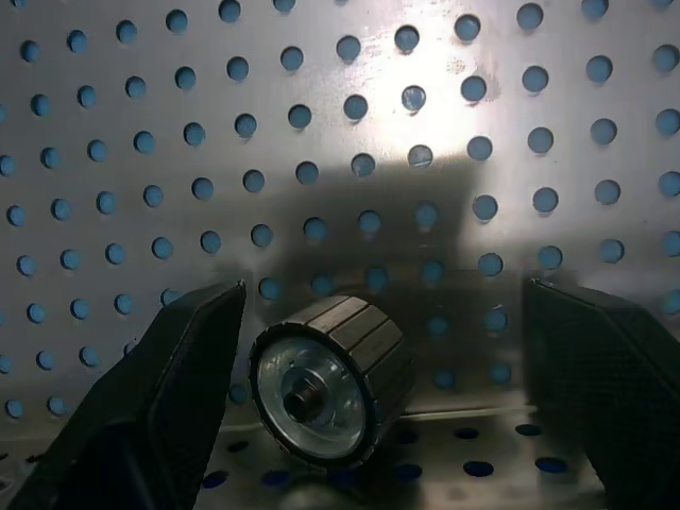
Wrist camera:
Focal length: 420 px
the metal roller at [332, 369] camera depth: 9 centimetres
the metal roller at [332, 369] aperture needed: 4 centimetres
